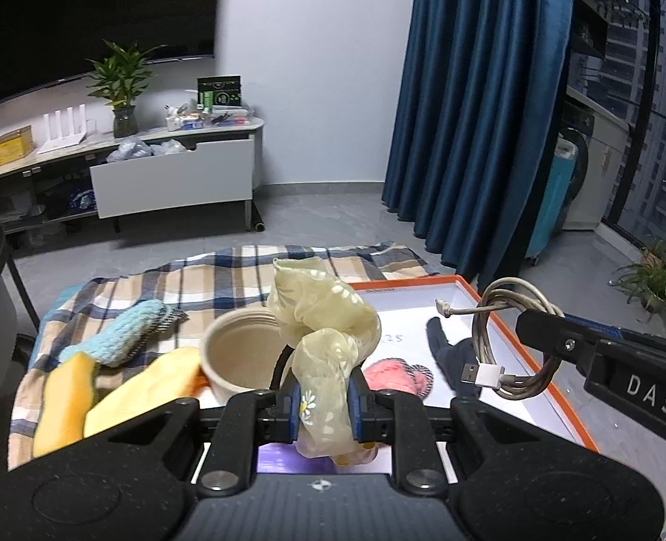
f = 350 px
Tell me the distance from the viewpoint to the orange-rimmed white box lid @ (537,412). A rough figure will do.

Around 29 centimetres

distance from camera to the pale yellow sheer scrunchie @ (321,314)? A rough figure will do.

Around 15 centimetres

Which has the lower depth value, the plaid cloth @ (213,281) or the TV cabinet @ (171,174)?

The plaid cloth

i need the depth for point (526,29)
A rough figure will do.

Around 77 centimetres

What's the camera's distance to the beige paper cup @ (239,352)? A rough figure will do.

Around 28 centimetres

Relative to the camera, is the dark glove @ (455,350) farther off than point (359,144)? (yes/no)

No

